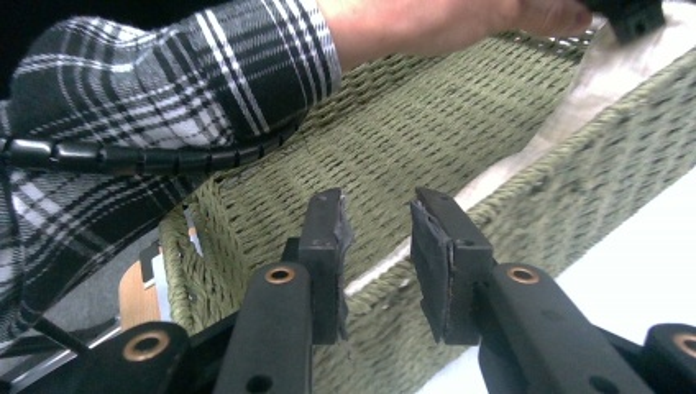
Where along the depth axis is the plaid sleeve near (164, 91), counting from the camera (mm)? roughly 136 mm
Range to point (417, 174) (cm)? roughly 30.1 cm
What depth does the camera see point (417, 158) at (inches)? roughly 12.4 in
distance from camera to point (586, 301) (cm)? roughly 20.3 cm
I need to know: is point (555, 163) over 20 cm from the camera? no
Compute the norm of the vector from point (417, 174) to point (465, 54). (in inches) roughly 7.4 in
